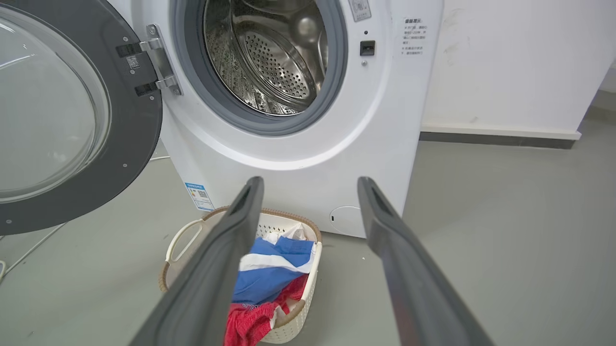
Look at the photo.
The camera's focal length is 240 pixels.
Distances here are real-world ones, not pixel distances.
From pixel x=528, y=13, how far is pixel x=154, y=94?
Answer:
42.5 inches
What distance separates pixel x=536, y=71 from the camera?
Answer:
30.4 inches
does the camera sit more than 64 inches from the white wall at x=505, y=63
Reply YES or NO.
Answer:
NO
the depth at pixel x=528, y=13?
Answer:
27.3 inches
